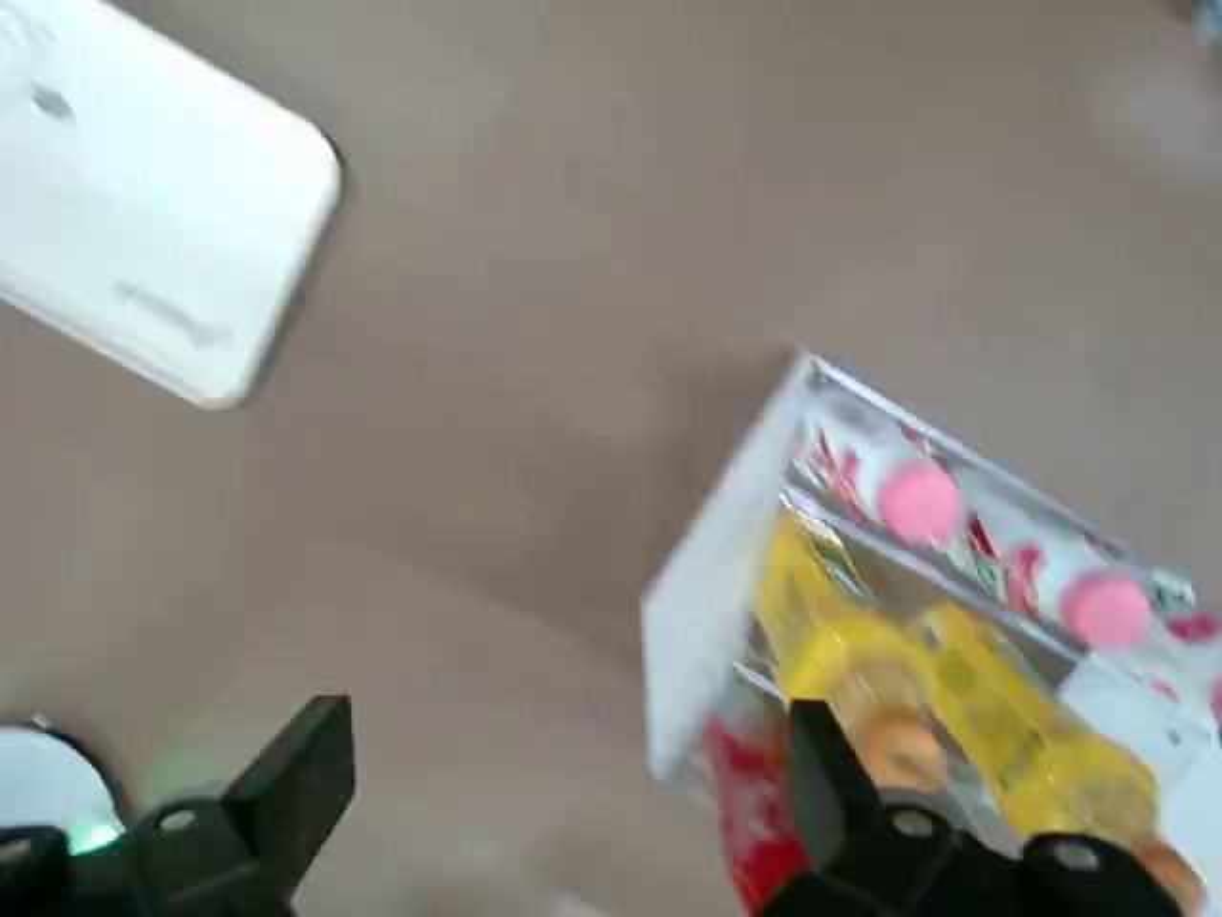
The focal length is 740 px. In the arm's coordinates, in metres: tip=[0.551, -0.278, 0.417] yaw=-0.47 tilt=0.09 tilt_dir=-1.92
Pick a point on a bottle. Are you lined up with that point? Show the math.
Bottle: at (860, 449)
Going straight down, the gripper lands at: (606, 417)
Gap right in the picture ≈ 0.149 m
Gap up in the picture ≈ 0.000 m
Picture right, in the arm's axes = (cos(yaw), sin(yaw)) = (cos(-0.47), sin(-0.47)) = (0.892, -0.453)
Picture up, in the arm's axes = (-sin(yaw), cos(yaw)) = (0.453, 0.892)
Move = gap right × picture right + gap up × picture up = 0.149 × (0.892, -0.453) + 0.000 × (0.453, 0.892) = (0.133, -0.067) m
New position = tip + move = (0.551, -0.278) + (0.133, -0.067) = (0.684, -0.345) m
Distance to move = √(0.133² + (-0.067)²) = 0.149 m
Lined up (within 0.02 m)? 0.149 ≥ 0.02, so no
